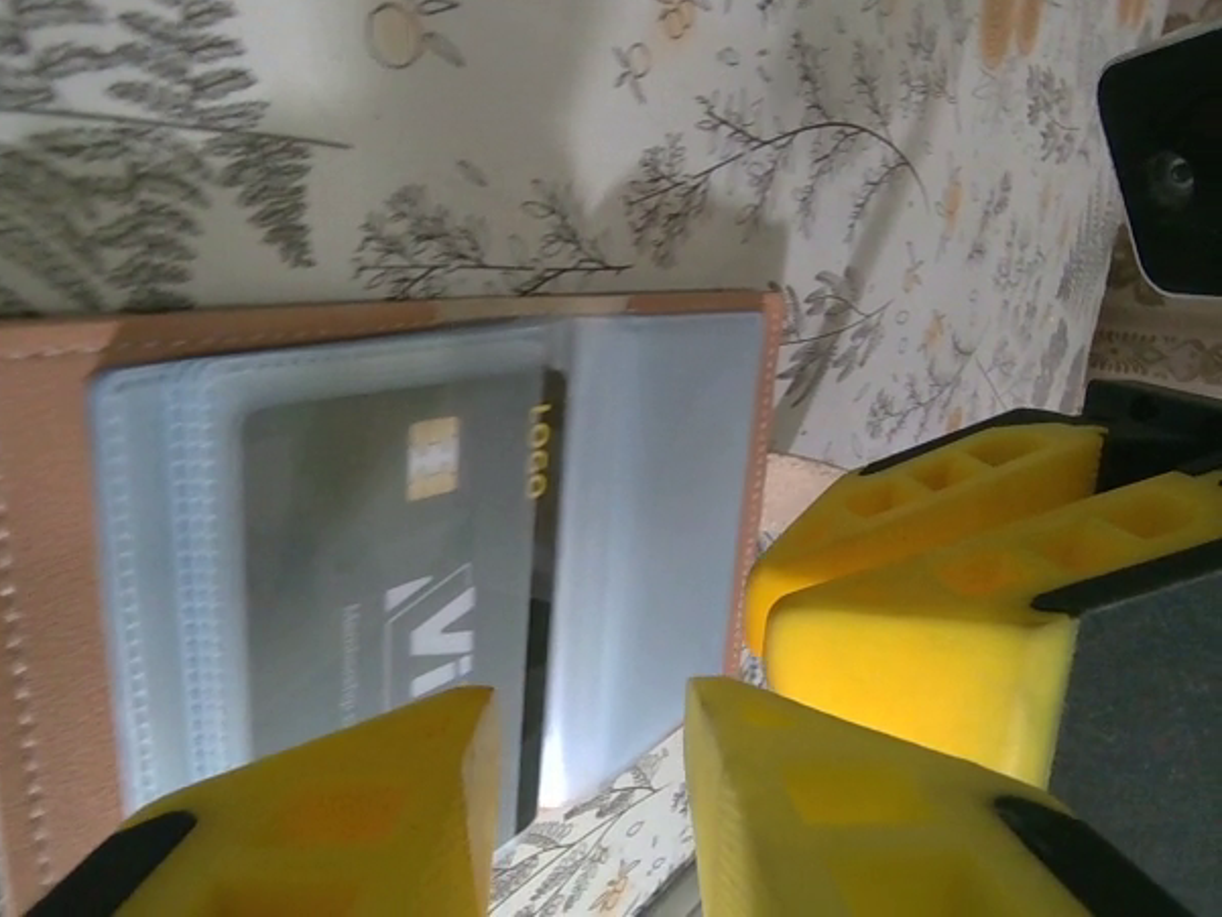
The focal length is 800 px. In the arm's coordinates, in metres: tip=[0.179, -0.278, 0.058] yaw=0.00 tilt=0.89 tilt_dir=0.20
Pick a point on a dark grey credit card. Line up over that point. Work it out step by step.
Dark grey credit card: pixel (409, 552)
Going straight down, the gripper lands at: (419, 629)
Offset right in the picture ≈ 0.000 m
Offset up in the picture ≈ 0.013 m
Picture right, in the arm's axes = (cos(yaw), sin(yaw)) = (cos(0.00), sin(0.00)) = (1.000, 0.000)
Picture up, in the arm's axes = (-sin(yaw), cos(yaw)) = (0.000, 1.000)
Move = offset right × picture right + offset up × picture up = 0.000 × (1.000, 0.000) + 0.013 × (0.000, 1.000) = (0.000, 0.013) m
Target = tip + move = (0.179, -0.278) + (0.000, 0.013) = (0.179, -0.265) m
Distance to move = √(0.000² + 0.013²) = 0.013 m
Lined up to begin with (within 0.02 m)? 0.013 < 0.02, so yes
